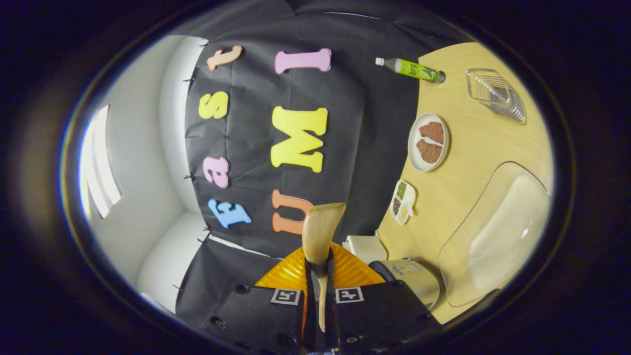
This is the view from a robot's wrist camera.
Operator: Which is closer: the surface at (426, 94), the surface at (201, 127)?
Robot: the surface at (426, 94)
Operator: Along the viewing direction, how far away is the surface at (242, 223)?
Robot: approximately 101.4 centimeters
Operator: How far back from the surface at (421, 104) is the surface at (230, 179) along the optical axis?
Robot: approximately 48.6 centimeters
Operator: How far does the surface at (368, 116) lie from the point of view of this shot?
Robot: approximately 63.0 centimeters
Operator: camera to the surface at (278, 149) distance pls
Robot: approximately 80.1 centimeters
Operator: For the log: distance between the surface at (421, 104) and the surface at (242, 223)?
Robot: approximately 129.5 centimeters
